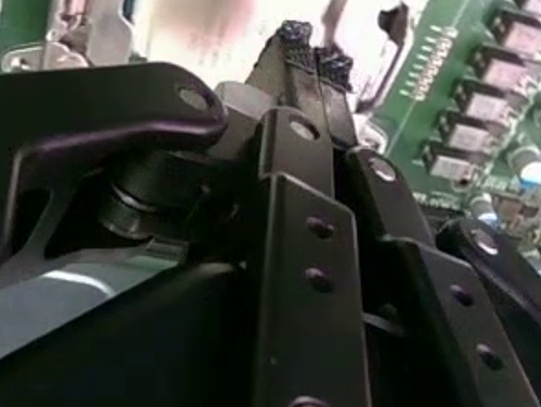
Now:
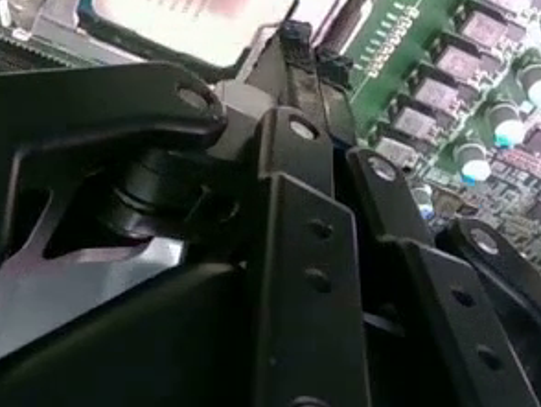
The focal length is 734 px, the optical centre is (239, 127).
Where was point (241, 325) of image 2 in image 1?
on the gripper
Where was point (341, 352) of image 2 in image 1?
on the gripper
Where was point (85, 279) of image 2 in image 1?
hidden
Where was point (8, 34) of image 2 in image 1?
hidden
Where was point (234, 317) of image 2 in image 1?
on the gripper
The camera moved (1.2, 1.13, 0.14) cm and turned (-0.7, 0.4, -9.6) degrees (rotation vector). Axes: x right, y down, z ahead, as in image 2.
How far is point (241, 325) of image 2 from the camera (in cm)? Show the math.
Match in image 1: it moves with the camera, so can't triangulate
Depth by eye ≈ 7.6 cm
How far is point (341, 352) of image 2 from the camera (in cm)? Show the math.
Match in image 1: it moves with the camera, so can't triangulate
Depth by eye ≈ 7.3 cm
